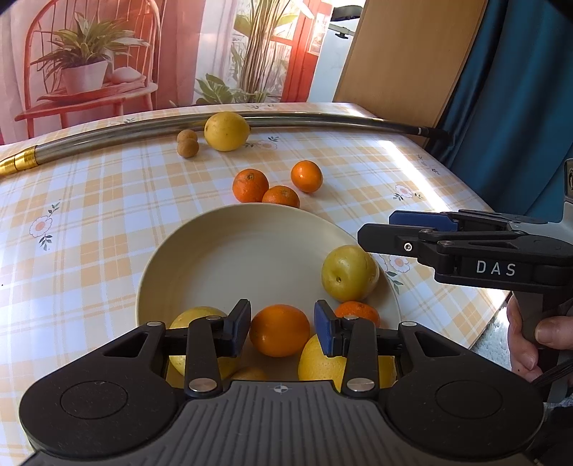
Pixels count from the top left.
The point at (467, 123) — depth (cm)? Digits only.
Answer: 55.2
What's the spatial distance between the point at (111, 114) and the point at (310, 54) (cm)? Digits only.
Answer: 63.7
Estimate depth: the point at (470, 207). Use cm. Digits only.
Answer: 42.0
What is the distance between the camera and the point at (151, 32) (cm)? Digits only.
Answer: 48.0
